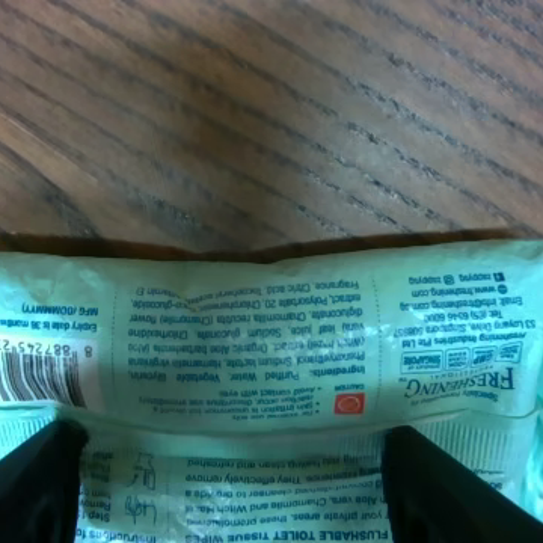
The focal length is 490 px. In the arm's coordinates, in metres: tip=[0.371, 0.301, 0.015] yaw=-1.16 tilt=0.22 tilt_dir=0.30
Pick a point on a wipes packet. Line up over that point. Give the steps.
Wipes packet: at (263, 323)
Spot straight below the gripper: (242, 449)
Offset right in the picture ≈ 0.003 m
Offset up in the picture ≈ 0.027 m
Picture right, in the arm's axes = (cos(yaw), sin(yaw)) = (cos(-1.16), sin(-1.16)) = (0.399, -0.917)
Picture up, in the arm's axes = (-sin(yaw), cos(yaw)) = (0.917, 0.399)
Move = offset right · picture right + offset up · picture up = 0.003 · (0.399, -0.917) + 0.027 · (0.917, 0.399) = (0.026, 0.008) m
Goal = tip + move = (0.371, 0.301) + (0.026, 0.008) = (0.397, 0.309) m
Distance to move = √(0.026² + 0.008²) = 0.027 m
Lined up before the move (within 0.02 m)? 0.027 ≥ 0.02, so no
